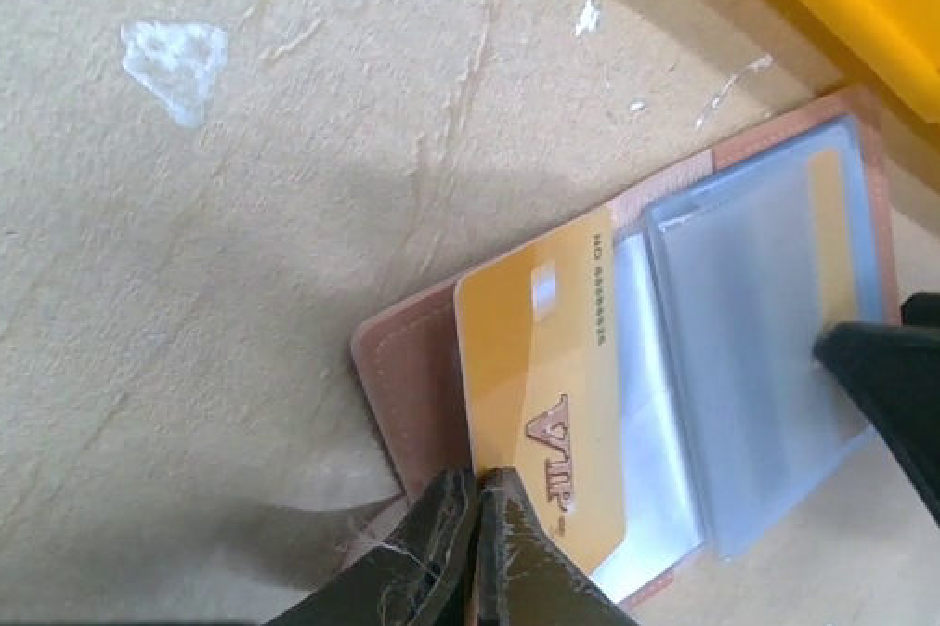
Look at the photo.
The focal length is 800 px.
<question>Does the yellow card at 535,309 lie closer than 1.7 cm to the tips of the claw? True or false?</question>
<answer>False.</answer>
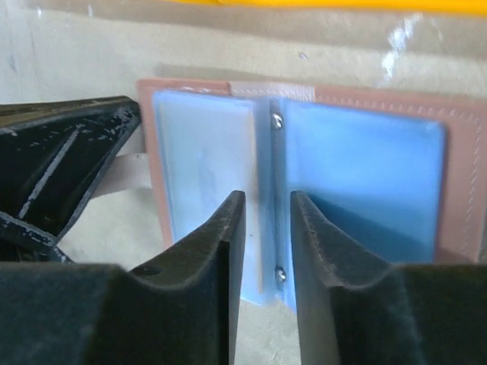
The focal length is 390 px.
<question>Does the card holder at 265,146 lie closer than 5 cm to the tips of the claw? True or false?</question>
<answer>True.</answer>
